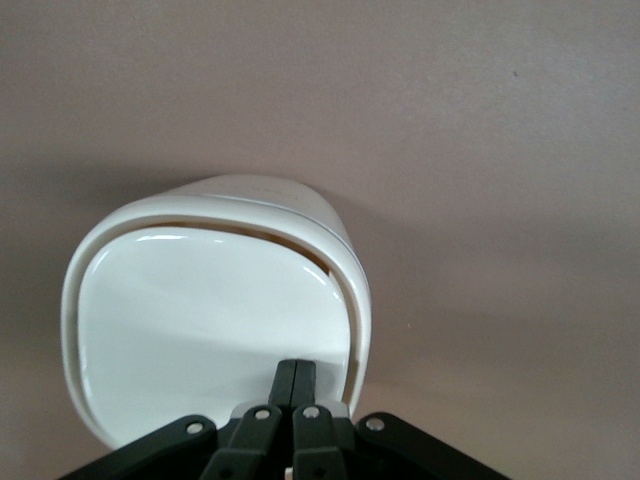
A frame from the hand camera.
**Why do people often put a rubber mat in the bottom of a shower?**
It helps keep them from slipping on the wet floor.

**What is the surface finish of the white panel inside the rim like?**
Smooth and glossy

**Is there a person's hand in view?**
No, there isn't.

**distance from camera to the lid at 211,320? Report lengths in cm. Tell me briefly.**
15.0 cm or so.

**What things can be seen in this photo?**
A white rounded container-like object, a black gripper and a plain brownish surface.

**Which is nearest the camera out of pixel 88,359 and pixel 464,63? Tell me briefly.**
Going with pixel 88,359.

